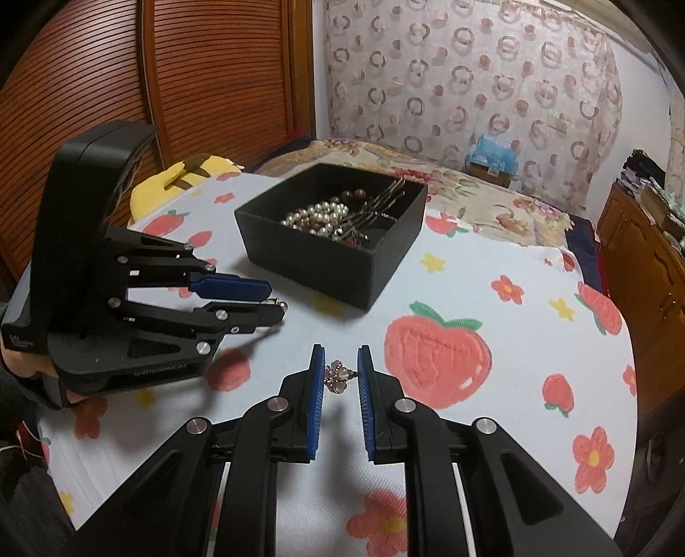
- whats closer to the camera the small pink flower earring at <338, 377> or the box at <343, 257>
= small pink flower earring
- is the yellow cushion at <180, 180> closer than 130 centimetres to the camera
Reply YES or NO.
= YES
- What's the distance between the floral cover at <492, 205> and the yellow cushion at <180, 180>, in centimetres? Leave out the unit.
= 113.2
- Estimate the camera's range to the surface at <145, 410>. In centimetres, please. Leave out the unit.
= 13.6
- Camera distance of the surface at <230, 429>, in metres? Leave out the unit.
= 0.072
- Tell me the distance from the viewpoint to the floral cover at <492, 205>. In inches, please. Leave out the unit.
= 36.4
